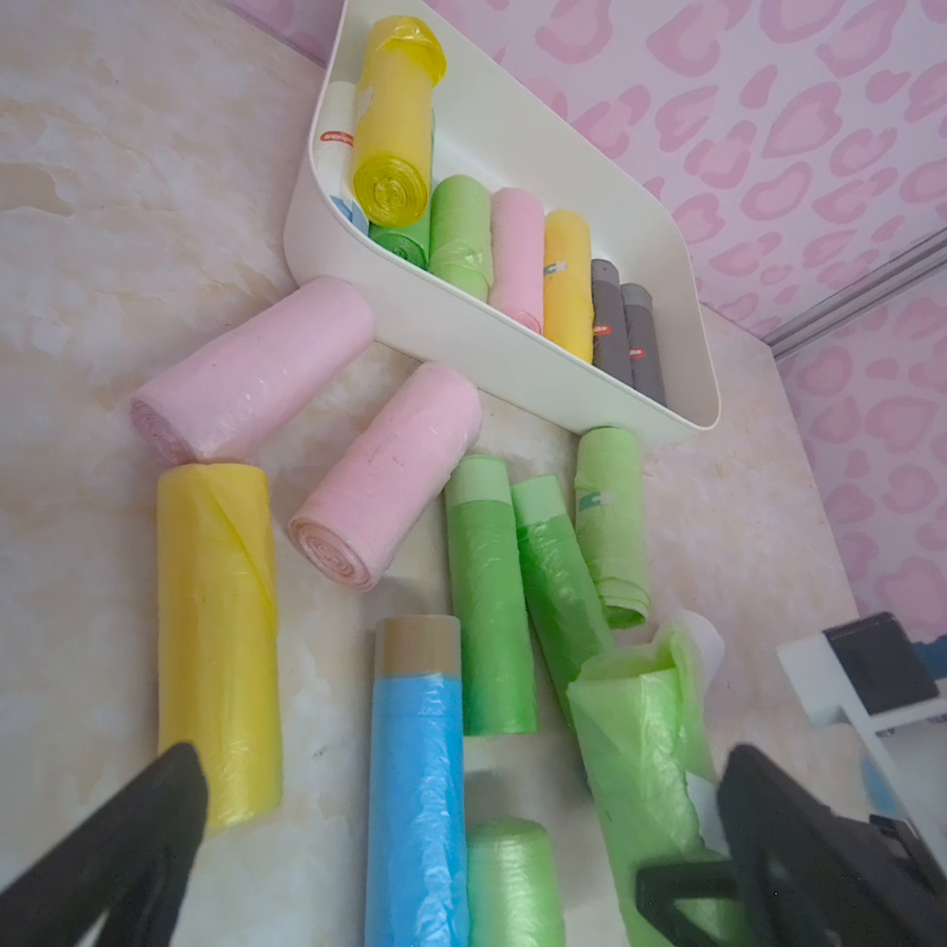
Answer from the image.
Before approaching the pink roll located at (207, 412), the arm must first move 110 mm to the left and 7 mm up.
Lining my fingers up with the yellow roll located at (218, 600) takes a sideways move of 95 mm to the left.
In the photo, the grey roll located at (612, 349) is found to the right of the gripper.
The yellow roll located at (218, 600) is at a depth of 206 mm.
